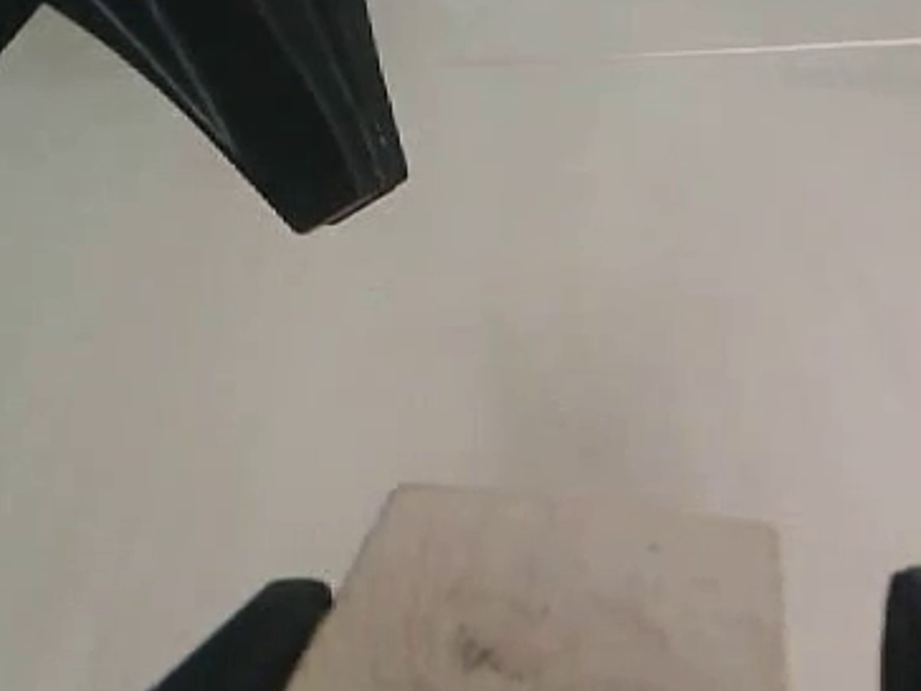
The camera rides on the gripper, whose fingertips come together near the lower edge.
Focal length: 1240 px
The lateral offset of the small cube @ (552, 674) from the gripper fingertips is 0.2 inches to the left.
